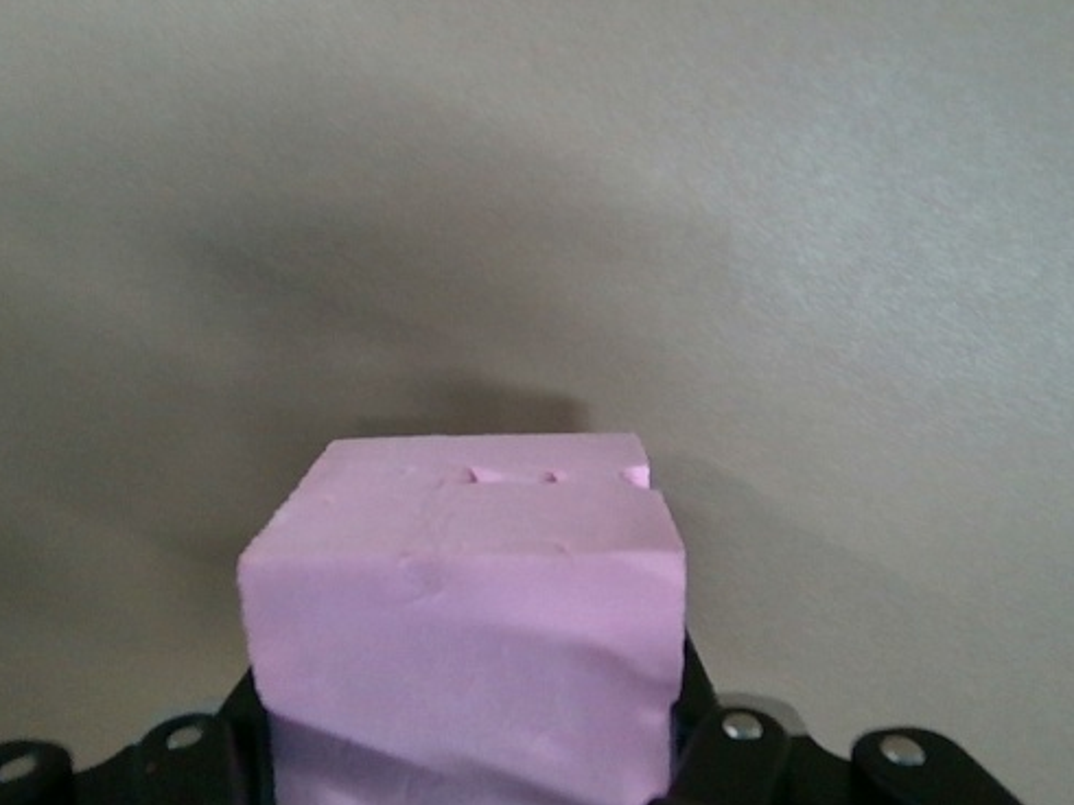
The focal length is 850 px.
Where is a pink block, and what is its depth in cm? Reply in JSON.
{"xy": [464, 602], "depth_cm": 11.3}
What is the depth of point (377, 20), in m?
0.191
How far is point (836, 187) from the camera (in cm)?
18.6
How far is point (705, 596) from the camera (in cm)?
20.0
